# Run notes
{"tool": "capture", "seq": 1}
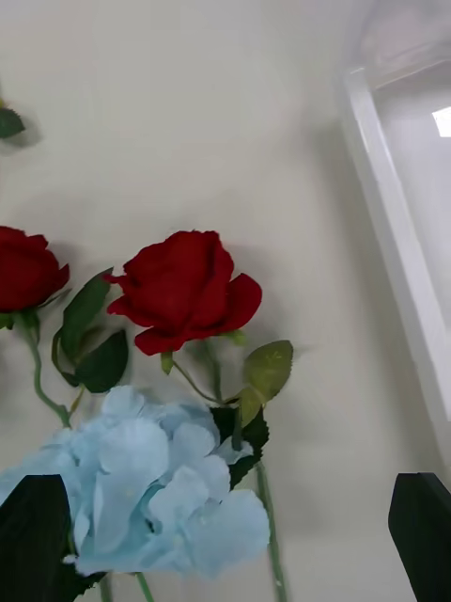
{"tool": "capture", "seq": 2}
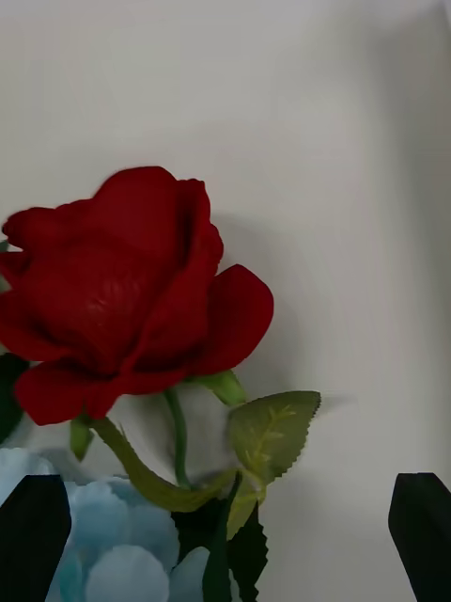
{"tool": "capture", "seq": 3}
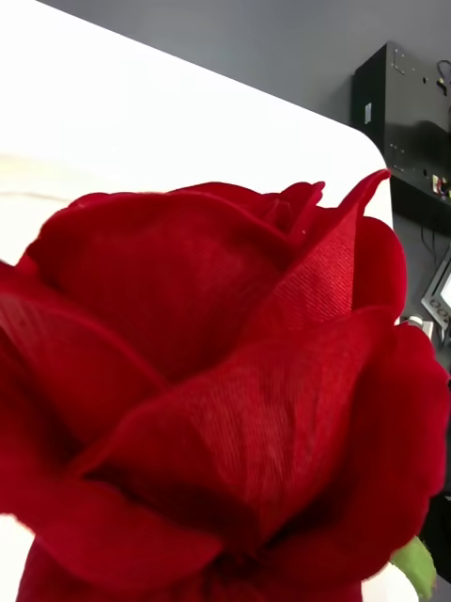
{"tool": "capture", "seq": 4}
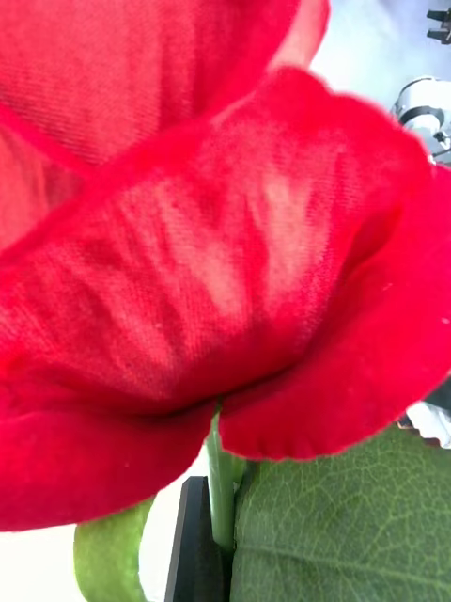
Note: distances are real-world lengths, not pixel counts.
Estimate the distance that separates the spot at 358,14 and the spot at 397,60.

I'd say 19 inches.

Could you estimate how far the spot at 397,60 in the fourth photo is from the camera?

Somewhere near 102 inches.

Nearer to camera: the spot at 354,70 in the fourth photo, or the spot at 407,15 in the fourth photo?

Going with the spot at 354,70 in the fourth photo.

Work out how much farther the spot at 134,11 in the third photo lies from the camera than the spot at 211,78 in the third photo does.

Around 34 inches, I think.

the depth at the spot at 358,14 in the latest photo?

About 92 inches.

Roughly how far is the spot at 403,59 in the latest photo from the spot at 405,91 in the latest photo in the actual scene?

Estimated: 72 inches.

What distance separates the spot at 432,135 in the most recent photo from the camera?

It's 49 inches away.

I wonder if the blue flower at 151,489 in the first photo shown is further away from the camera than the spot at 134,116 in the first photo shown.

No.

